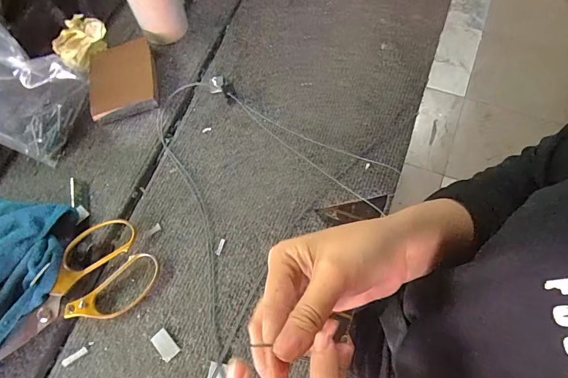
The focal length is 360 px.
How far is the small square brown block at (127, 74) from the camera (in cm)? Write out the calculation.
Opposite edges: (124, 42), (124, 117)
Physical size ~ 9.0 cm
Size in the image = 117 - 42 = 75 px
Distance = focal length * physical size / size in the image = 360 * 9.0 / 75 = 43.2 cm
